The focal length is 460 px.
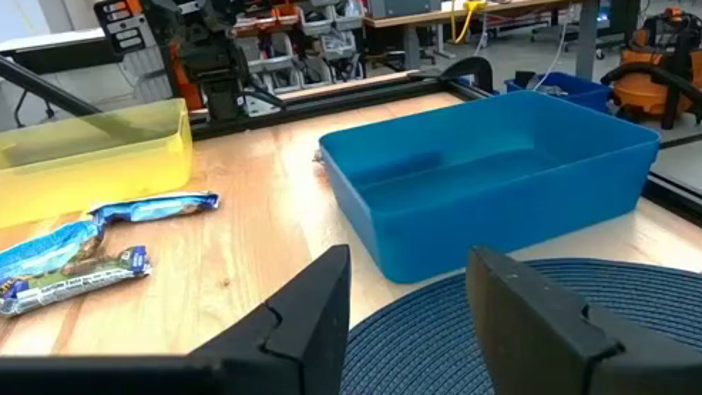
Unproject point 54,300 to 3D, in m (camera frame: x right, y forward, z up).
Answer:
(-0.243, 0.387, -0.084)

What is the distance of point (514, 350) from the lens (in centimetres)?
8.1

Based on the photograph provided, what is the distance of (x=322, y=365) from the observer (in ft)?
0.238

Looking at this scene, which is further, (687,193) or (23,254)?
(23,254)

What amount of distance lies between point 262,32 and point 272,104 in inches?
65.48

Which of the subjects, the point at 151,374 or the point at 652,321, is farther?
the point at 652,321

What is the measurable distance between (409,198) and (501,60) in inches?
131.79

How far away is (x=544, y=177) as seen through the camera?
337 millimetres

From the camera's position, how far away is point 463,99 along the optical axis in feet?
2.480

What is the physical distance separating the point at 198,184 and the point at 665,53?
2.686m

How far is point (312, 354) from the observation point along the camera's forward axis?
65mm

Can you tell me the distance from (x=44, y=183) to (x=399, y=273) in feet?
1.391

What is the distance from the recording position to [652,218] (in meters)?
0.377

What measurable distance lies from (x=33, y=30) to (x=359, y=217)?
521.4 cm

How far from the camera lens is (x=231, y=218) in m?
0.482

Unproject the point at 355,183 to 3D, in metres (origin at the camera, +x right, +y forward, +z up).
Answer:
(0.005, 0.504, 0.016)

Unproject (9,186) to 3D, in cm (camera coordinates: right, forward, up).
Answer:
(-37.3, 51.2, 1.3)

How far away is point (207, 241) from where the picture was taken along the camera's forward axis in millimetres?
447

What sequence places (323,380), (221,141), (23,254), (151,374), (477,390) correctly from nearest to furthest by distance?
(151,374) → (323,380) → (477,390) → (23,254) → (221,141)

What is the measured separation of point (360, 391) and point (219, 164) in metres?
0.429

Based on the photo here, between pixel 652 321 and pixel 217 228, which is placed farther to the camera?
pixel 217 228

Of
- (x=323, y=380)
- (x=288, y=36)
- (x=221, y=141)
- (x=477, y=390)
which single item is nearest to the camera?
(x=323, y=380)

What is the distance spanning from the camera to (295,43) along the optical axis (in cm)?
237.0
